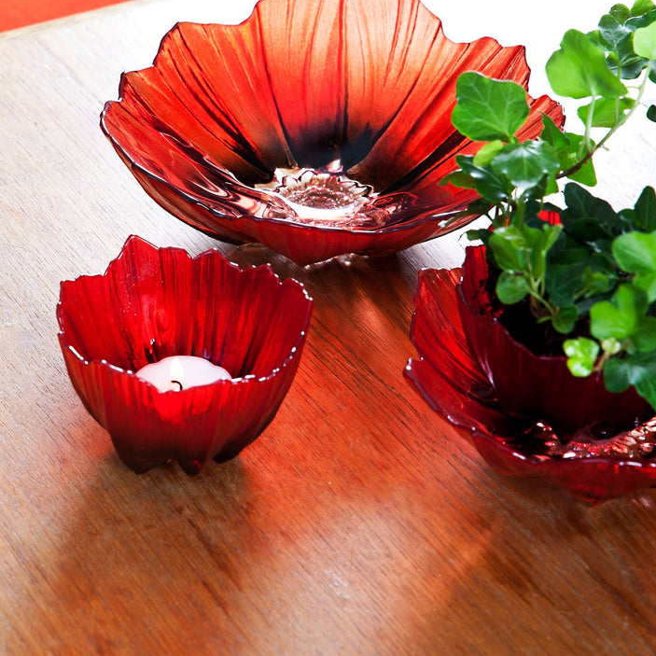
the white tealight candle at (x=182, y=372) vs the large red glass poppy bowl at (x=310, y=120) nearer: white tealight candle
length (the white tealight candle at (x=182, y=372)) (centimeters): 3.9
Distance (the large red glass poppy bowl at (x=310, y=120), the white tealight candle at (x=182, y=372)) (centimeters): 20.5
